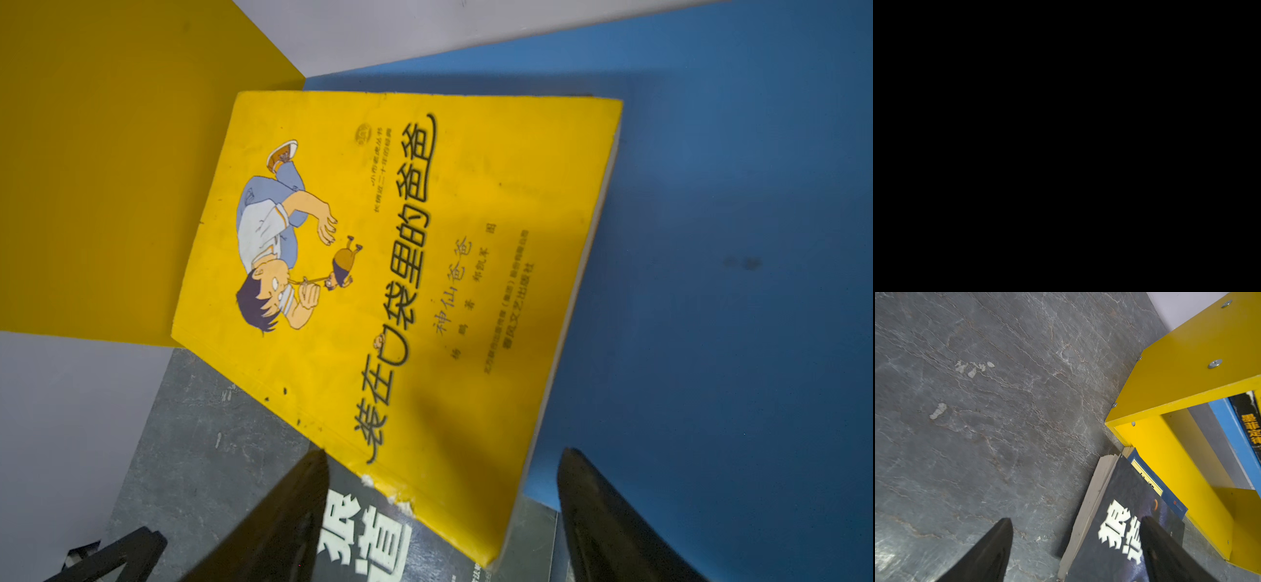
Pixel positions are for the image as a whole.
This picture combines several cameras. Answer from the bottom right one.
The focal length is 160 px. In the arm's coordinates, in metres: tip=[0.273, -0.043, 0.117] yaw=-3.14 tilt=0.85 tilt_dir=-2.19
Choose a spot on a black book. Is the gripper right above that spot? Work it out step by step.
Black book: at (1254, 433)
Spot straight below the gripper: (1020, 499)
Gap right in the picture ≈ 0.172 m
Gap up in the picture ≈ 0.063 m
Picture right, in the arm's axes = (cos(yaw), sin(yaw)) = (cos(-3.14), sin(-3.14)) = (-1.000, -0.002)
Picture up, in the arm's axes = (-sin(yaw), cos(yaw)) = (0.002, -1.000)
Move = gap right * picture right + gap up * picture up = 0.172 * (-1.000, -0.002) + 0.063 * (0.002, -1.000) = (-0.172, -0.063) m
New position = tip + move = (0.273, -0.043) + (-0.172, -0.063) = (0.101, -0.106) m
Length of the move = sqrt((-0.172)^2 + (-0.063)^2) = 0.183 m
Lined up (within 0.02 m)? 0.183 >= 0.02, so no
